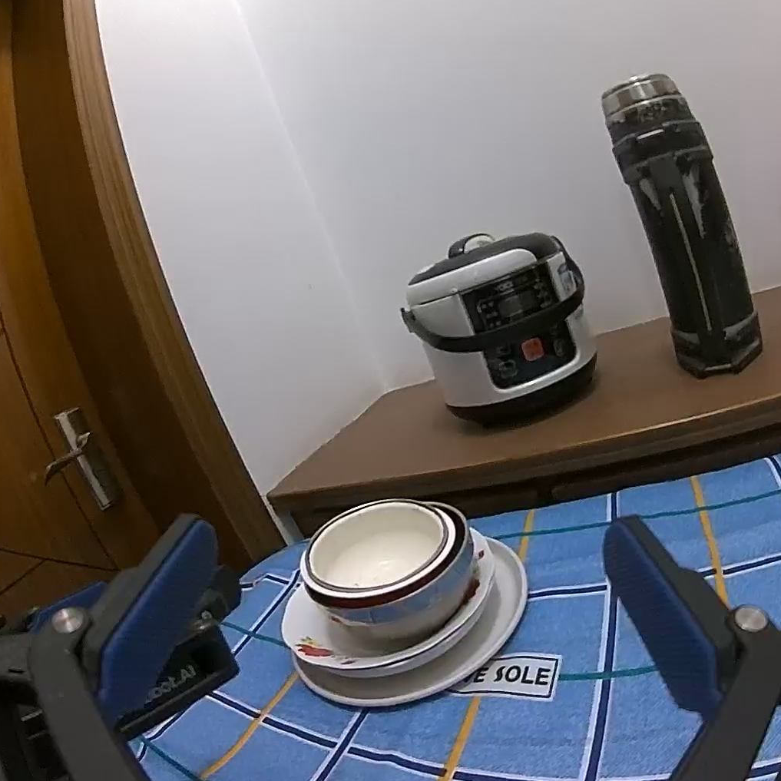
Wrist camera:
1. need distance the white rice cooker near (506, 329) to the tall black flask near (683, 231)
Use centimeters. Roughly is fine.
22 cm
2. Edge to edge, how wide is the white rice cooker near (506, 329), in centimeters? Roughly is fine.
21 cm
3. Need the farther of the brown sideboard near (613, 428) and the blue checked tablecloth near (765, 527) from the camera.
The brown sideboard
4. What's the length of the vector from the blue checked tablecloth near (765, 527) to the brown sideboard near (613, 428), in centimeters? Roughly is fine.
19 cm
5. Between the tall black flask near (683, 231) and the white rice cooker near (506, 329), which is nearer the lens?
The tall black flask
